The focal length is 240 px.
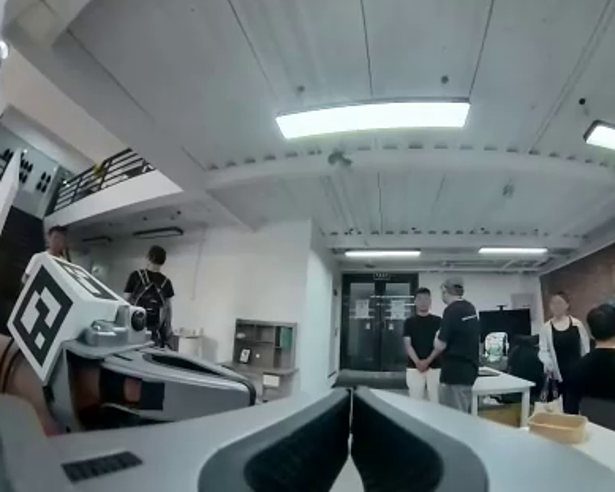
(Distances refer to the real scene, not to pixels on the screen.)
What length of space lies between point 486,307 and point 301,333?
400.7 cm

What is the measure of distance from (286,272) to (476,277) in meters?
4.067

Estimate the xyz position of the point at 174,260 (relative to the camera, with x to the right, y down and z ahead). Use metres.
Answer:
(-2.577, 0.226, 4.455)

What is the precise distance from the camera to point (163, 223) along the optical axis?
14.684 ft

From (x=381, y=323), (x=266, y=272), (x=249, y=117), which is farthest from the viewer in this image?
(x=381, y=323)

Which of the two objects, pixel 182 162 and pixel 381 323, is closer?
pixel 182 162

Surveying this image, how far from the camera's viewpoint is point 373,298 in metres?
5.087

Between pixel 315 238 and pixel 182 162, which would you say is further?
pixel 315 238

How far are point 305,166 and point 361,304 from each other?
366.4 centimetres

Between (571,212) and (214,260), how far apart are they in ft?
19.436

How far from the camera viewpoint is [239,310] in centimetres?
364.1

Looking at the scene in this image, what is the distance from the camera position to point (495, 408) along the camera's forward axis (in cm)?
145.3

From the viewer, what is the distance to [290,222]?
12.740 ft

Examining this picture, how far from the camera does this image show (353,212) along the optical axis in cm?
350.7

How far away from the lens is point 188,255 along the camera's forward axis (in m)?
4.368

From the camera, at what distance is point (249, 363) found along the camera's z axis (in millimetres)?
3281

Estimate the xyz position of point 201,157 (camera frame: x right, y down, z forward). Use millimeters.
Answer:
(-1208, -1005, 2626)

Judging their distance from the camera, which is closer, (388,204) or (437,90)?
(437,90)

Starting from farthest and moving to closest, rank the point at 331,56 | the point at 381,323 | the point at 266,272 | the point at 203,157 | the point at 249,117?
the point at 381,323 → the point at 266,272 → the point at 203,157 → the point at 249,117 → the point at 331,56

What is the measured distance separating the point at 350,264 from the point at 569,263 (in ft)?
15.608

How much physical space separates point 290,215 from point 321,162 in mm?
1546

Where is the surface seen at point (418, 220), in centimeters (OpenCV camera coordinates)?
(171.1, -43.0, 345.5)

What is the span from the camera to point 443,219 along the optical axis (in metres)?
3.303
